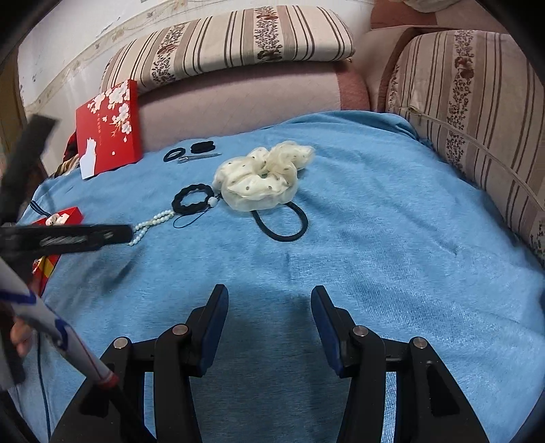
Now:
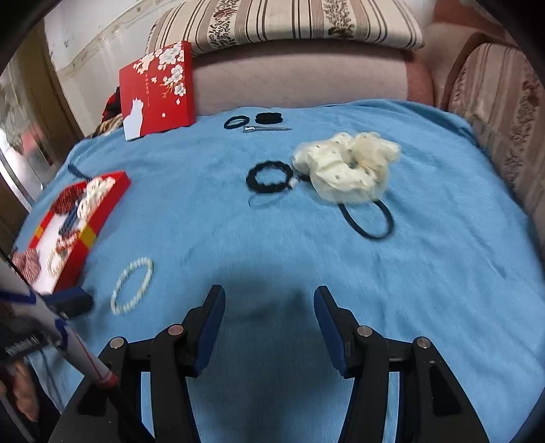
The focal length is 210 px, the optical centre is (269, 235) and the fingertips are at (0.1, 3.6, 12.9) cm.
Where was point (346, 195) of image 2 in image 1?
[259, 203]
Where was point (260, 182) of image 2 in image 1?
[182, 205]
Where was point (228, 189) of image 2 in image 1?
[157, 215]
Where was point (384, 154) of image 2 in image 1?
[292, 158]
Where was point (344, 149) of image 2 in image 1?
[259, 162]
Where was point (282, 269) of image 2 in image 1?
[197, 280]
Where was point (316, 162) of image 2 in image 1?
[227, 177]
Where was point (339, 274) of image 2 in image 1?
[248, 278]
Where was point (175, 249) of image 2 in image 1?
[114, 272]
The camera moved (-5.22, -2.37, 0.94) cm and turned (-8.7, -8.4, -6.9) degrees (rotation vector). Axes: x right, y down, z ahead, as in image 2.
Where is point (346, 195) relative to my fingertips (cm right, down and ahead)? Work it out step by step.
In image 1: (259, 203)
Lens distortion: too large to triangulate
Depth ≈ 19.8 cm
Right of the camera ≈ 7.8 cm
Down from the camera ≈ -4.0 cm
From the fingertips = (right, down, depth) - fingertips = (7.8, -4.0, 19.8) - (0.1, 3.6, 12.9) = (7.7, -7.6, 6.9) cm
Between the fingers? no
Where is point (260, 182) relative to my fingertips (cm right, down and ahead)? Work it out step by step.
In image 1: (182, 205)
Lens distortion: too large to triangulate
Depth ≈ 24.5 cm
Right of the camera = (x - centre x) · depth / focal length = (260 - 269) · 24.5 / 210 = -1.1 cm
Down from the camera = (y - centre y) · depth / focal length = (182 - 235) · 24.5 / 210 = -6.2 cm
From the fingertips = (right, down, depth) - fingertips = (-1.1, -6.2, 24.5) - (0.1, 3.6, 12.9) = (-1.2, -9.8, 11.6) cm
Between the fingers? no
